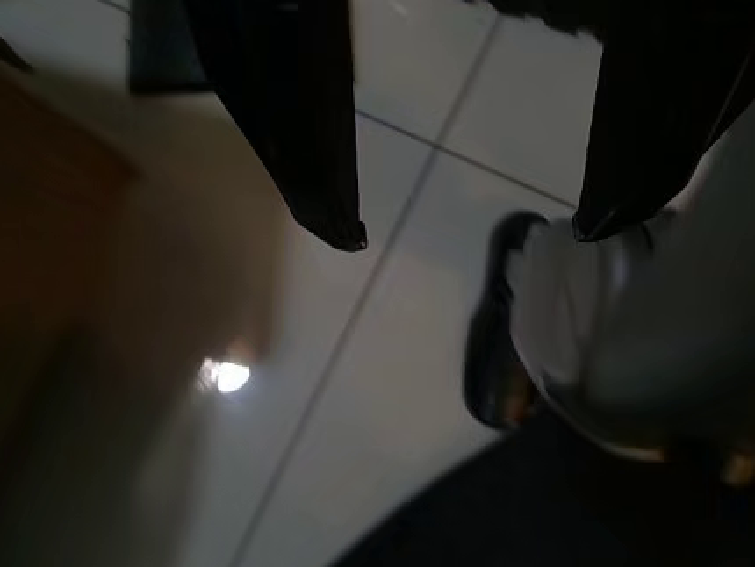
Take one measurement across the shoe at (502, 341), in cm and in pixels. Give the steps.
Actual span ≈ 18.1 cm
Edge pixels: (497, 429), (510, 217)
Span in pixels = √((510 - 497)² + (429 - 217)²) = 212 px
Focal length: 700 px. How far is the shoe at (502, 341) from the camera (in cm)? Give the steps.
Distance = focal length · actual span / span in pixels = 700 · 18.1 / 212 = 59.8 cm
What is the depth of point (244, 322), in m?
0.578
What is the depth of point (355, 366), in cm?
57.7
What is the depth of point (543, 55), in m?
0.622
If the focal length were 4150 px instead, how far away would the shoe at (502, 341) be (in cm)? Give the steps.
Distance = focal length · actual span / span in pixels = 4150 · 18.1 / 212 = 354.3 cm
